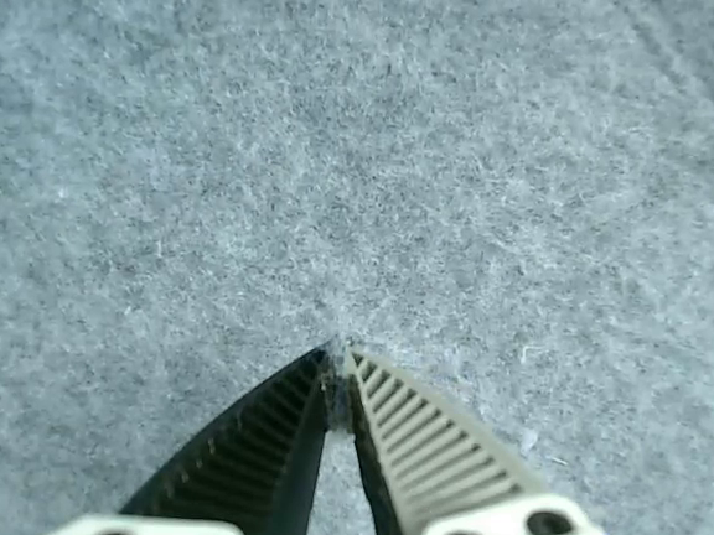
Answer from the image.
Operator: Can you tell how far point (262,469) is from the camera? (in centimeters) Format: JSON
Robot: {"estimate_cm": 9.1}
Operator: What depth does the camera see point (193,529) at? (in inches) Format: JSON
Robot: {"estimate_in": 2.9}
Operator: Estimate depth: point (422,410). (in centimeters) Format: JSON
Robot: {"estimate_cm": 10.4}
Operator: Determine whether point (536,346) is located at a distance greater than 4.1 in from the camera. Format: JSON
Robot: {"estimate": true}
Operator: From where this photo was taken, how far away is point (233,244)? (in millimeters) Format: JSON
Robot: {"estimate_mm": 150}
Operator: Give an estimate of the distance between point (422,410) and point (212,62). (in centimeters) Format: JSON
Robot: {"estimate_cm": 9.7}
